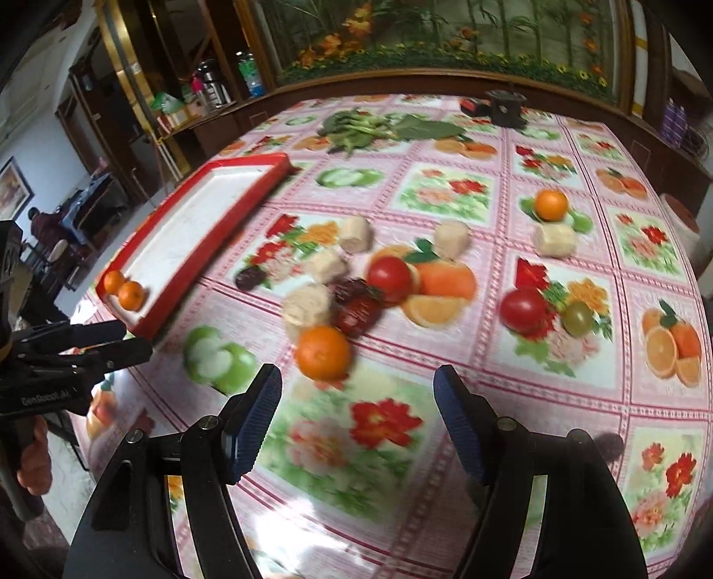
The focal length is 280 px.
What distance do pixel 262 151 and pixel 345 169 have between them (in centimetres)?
23.2

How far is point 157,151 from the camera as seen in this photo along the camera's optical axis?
1.538 m

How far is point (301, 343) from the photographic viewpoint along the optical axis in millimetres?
161

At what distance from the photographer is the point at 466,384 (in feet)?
0.494

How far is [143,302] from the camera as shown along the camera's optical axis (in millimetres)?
255

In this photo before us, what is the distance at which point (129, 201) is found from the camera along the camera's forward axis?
105.74 inches

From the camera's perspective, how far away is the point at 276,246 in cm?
26.0

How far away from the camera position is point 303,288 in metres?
0.185

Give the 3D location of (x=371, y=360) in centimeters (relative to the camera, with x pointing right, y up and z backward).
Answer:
(1.1, -4.1, -17.3)

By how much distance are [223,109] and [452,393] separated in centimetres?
183.5

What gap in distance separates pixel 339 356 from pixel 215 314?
5.36 inches

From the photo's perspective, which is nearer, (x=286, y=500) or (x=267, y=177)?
(x=286, y=500)

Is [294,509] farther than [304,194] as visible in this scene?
No

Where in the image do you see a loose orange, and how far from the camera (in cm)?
(323, 353), 15.4 cm

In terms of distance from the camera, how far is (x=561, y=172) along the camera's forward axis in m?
0.253

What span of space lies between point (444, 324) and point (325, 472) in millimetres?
121

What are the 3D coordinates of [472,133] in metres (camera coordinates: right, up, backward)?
(0.183, 0.252, -0.340)

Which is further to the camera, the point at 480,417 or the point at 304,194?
the point at 304,194
